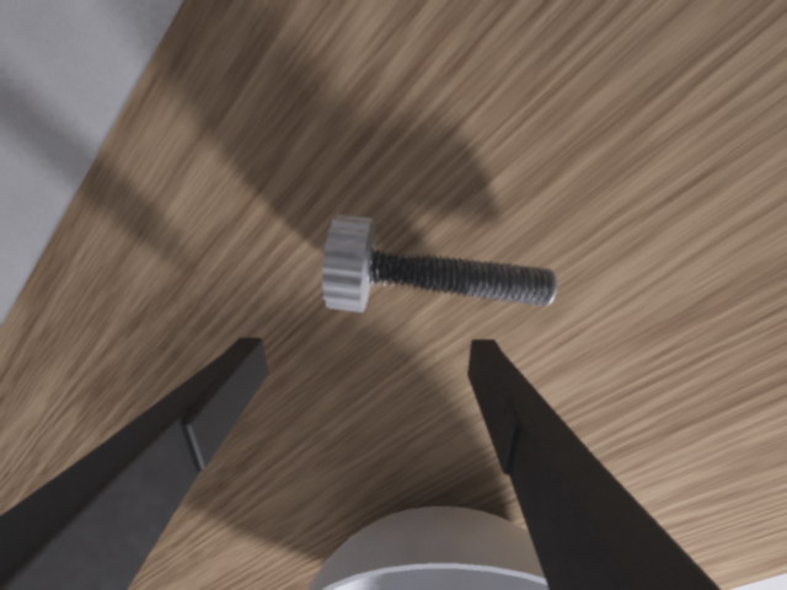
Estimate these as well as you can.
Query: What's the distance from the claw tips to the bolt? Measure in centimeters. Leave out the unit.
Result: 3.7
Query: Operator question: is point 491,488 on the right of the gripper? (yes/no)
Result: yes
Query: sideways and vertical correction to aim the gripper at point 646,98? Measure in centimeters. Leave out the unit. Use signs: + is left and up.
Result: [-8.0, 7.9]
